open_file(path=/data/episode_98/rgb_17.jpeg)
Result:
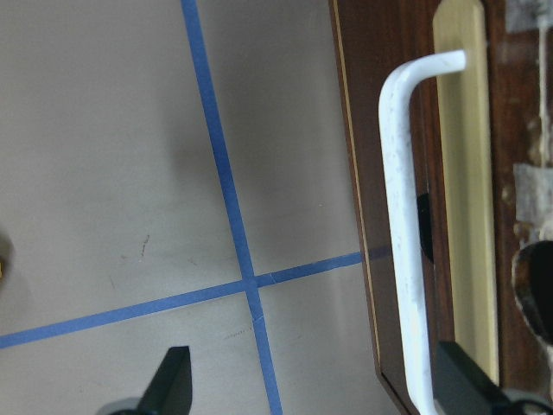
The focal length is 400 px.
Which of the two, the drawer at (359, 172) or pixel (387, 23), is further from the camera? The drawer at (359, 172)
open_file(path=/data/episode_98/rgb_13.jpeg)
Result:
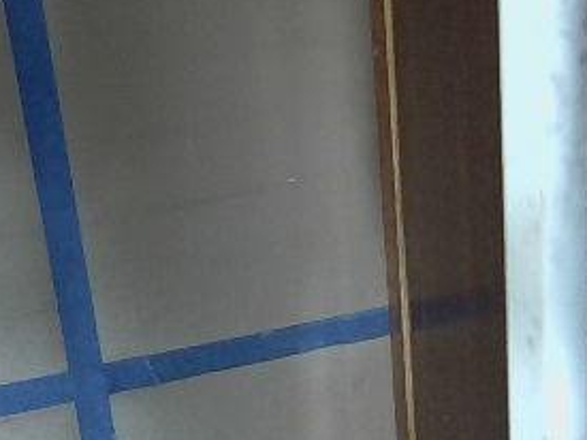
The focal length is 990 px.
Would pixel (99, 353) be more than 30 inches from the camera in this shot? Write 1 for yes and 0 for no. 0
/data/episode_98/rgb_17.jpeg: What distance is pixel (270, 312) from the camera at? 13.0 inches
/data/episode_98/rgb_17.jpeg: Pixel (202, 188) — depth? 11.7 inches
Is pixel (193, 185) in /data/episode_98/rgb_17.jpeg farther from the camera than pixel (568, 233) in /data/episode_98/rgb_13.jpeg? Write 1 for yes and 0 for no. 1
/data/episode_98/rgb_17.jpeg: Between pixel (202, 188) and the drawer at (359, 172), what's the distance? 4.6 inches
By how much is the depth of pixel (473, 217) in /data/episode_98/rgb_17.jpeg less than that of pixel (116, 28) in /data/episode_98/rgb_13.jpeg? 4.0 inches
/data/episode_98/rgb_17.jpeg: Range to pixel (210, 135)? 11.4 inches
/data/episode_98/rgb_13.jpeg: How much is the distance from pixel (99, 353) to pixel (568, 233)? 7.3 inches
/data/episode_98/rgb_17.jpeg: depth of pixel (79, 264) 11.6 inches
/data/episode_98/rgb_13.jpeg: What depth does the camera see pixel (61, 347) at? 11.3 inches
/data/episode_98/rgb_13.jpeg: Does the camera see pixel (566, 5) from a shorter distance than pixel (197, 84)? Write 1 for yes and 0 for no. 1
